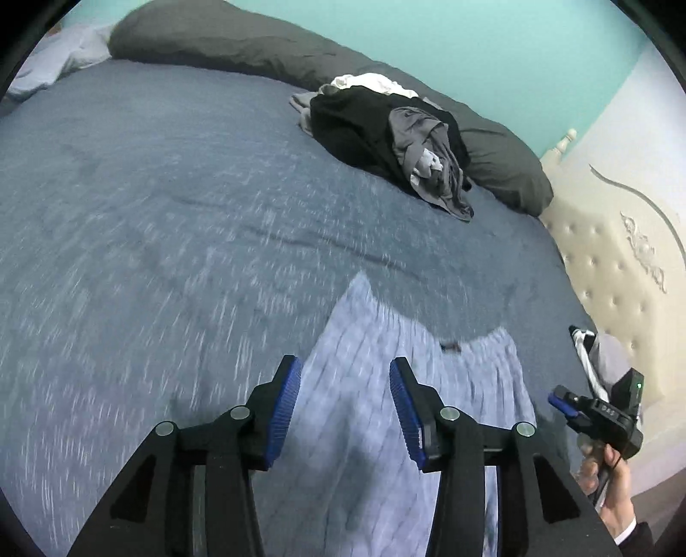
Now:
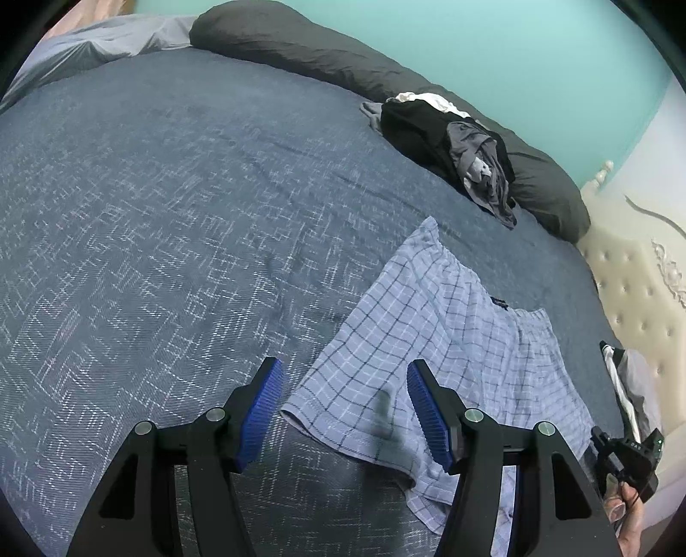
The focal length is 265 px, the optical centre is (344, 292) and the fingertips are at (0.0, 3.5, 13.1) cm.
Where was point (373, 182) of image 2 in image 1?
[292, 224]
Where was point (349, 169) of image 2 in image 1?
[264, 210]
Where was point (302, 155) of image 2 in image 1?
[204, 207]
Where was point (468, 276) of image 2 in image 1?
[412, 334]
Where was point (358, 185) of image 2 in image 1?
[272, 236]
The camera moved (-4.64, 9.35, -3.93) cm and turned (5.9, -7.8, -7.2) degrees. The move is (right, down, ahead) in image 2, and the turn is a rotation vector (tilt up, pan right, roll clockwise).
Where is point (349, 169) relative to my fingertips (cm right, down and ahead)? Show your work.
Match in image 1: (264, 210)
Lens distortion: too large to triangulate
Depth by eye: about 31.7 cm
Right of the camera: about 0.6 cm
Down from the camera: about -16.0 cm
From the fingertips = (right, down, depth) - fingertips = (0.6, -16.0, 31.7) - (0.0, 3.5, 13.1) = (0.6, -19.5, 18.6) cm
If I closed now, would that point be between the fingertips? no
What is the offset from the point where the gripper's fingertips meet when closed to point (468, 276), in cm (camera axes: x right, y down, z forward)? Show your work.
Match in image 1: (412, 334)
Lens distortion: small
Corrected for the turn = (412, 334) rotated by (-5.9, 7.8, 7.2) degrees = (446, 376)
Shift in y = 376 - 276 = 100 px
Pixels from centre = 376 - 292 = 84 px
Depth = (focal length * move down - pixels from centre * move ahead) / shift = (265 * 9.35 - 84 * (-3.93)) / 100 = (2477.75 - (-330.12)) / 100 = 2807.87 / 100 = 28.1 cm
Right of the camera: about 14.3 cm
Down from the camera: about -1.8 cm
From the fingertips = (right, down, depth) - fingertips = (14.3, -1.8, 28.1) - (0.0, 3.5, 13.1) = (14.3, -5.3, 15.0) cm
If I closed now, would that point be between the fingertips? no
